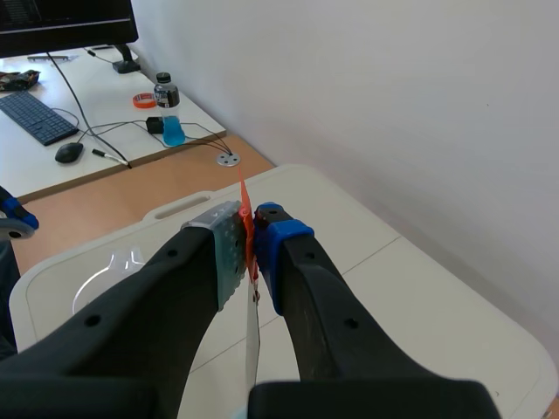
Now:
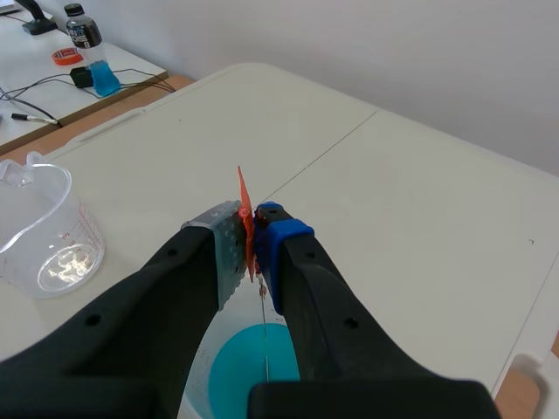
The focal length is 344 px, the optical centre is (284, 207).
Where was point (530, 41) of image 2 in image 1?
[533, 210]
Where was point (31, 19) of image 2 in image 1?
[121, 59]
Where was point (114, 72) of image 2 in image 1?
[182, 124]
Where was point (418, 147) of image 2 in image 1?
[425, 281]
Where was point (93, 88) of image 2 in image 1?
[162, 136]
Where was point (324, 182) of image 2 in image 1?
hidden
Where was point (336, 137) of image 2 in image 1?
[359, 257]
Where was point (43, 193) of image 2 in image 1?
hidden
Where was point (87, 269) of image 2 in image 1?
hidden
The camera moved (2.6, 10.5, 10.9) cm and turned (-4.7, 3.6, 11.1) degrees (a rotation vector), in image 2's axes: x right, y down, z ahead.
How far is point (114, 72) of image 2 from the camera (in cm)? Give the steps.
In image 1: (182, 124)
Lens distortion: small
Corrected for the turn = (182, 124) rotated by (4.7, -3.6, -11.1) degrees = (138, 116)
Shift in y = 116 - 72 = 44 px
Pixels from centre = 116 - 207 = -91 px
Depth = (focal length * move down - pixels from centre * move ahead) / shift = (344 * 10.5 - (-91) * 10.9) / 44 = (3612 - (-991.9)) / 44 = 4603.9 / 44 = 104.6 cm
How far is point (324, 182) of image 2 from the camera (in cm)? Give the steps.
In image 1: hidden, so can't triangulate
Depth by eye ≈ 39.2 cm
